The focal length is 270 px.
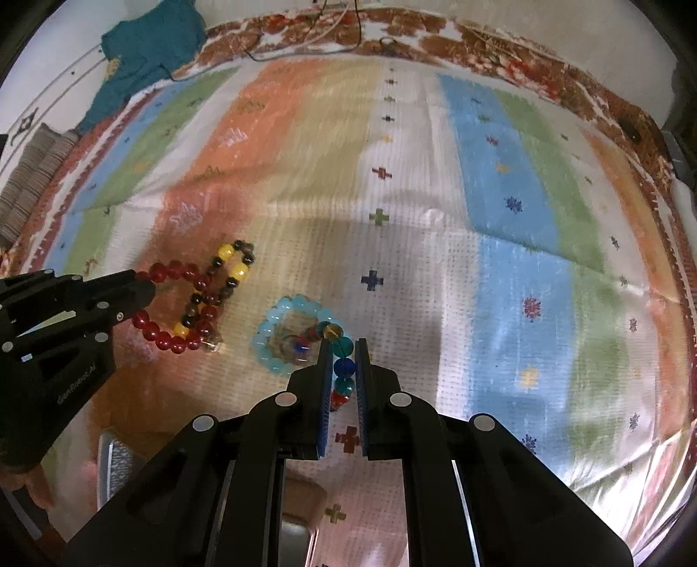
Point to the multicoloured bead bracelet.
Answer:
[343, 369]

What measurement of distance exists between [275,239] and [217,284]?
2.43 inches

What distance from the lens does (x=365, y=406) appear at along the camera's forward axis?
0.262 ft

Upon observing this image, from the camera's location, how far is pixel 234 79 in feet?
1.154

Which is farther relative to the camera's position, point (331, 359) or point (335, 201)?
point (335, 201)

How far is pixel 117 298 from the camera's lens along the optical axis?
0.106m

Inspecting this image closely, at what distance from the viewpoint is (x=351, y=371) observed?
0.120 m

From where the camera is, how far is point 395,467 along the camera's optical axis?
0.477 feet

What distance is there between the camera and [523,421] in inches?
6.06

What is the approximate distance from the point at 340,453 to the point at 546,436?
16.8 centimetres

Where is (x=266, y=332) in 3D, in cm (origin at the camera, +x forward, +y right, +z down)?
(18.7, -5.9, 3.4)

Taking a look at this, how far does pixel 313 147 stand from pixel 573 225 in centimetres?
31.4

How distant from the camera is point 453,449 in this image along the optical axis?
2.50 inches

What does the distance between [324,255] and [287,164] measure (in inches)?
4.70

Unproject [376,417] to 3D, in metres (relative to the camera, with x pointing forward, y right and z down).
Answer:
(0.075, 0.009, 0.040)

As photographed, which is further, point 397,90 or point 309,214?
point 397,90

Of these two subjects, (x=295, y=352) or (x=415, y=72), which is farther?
(x=415, y=72)

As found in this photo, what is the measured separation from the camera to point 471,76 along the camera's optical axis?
1.208ft
